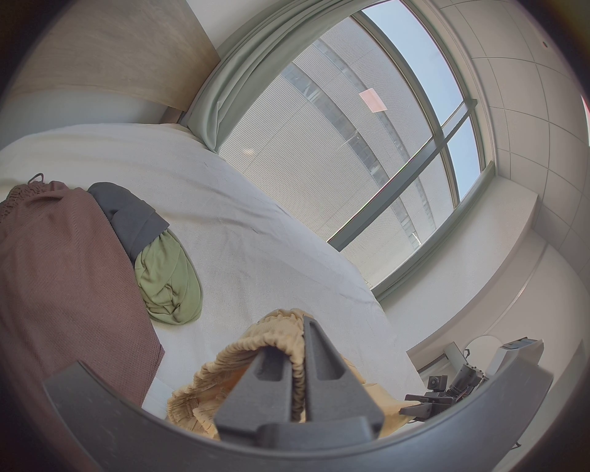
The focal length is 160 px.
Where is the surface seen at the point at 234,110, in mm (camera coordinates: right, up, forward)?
(-357, 742, 755)

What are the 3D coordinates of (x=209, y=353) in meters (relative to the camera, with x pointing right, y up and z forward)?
(-0.121, -0.165, 0.176)

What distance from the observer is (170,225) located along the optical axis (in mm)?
272

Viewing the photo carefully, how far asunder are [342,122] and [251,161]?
764 mm

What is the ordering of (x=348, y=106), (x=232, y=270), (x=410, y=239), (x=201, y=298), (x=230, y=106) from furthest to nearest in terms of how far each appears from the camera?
(x=410, y=239) > (x=348, y=106) > (x=230, y=106) > (x=232, y=270) > (x=201, y=298)

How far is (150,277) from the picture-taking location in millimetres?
160

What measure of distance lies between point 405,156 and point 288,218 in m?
1.325

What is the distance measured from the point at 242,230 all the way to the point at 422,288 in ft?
7.133

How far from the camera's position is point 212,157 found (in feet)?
2.497

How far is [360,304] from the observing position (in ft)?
2.715

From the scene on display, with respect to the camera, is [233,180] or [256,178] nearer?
[233,180]

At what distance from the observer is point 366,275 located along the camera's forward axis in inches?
73.30

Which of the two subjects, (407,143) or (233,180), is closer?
(233,180)

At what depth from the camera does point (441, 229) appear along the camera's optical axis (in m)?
1.558

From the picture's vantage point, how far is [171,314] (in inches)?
6.69

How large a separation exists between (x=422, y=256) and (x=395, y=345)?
140.4cm

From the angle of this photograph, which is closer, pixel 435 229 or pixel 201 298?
pixel 201 298

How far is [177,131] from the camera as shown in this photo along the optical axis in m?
0.609

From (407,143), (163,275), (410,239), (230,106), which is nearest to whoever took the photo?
(163,275)

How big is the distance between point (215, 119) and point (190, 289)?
0.963 meters

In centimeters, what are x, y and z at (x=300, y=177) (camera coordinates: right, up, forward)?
(4.1, 46.6, 121.4)

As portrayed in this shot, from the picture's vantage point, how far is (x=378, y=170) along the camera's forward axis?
1300 millimetres

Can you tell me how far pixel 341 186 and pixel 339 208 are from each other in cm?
21.1
